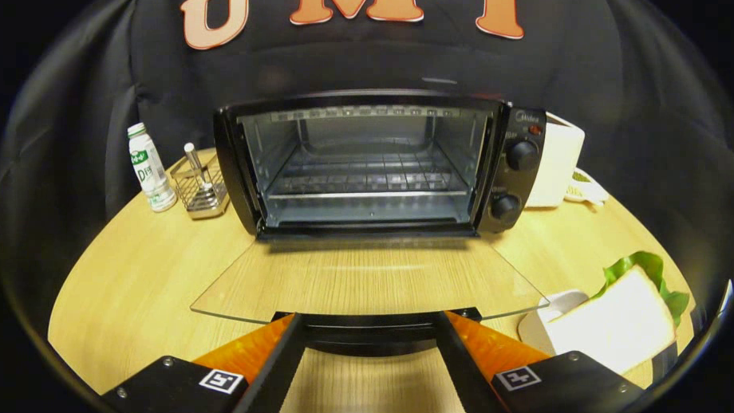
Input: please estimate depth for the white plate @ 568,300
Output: About 0.169 m.
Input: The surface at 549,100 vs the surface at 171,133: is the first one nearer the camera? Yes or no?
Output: Yes
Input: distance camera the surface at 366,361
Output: It's 0.184 m away.
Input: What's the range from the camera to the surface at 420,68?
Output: It's about 0.574 m away.
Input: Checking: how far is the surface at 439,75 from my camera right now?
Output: Around 0.582 m.
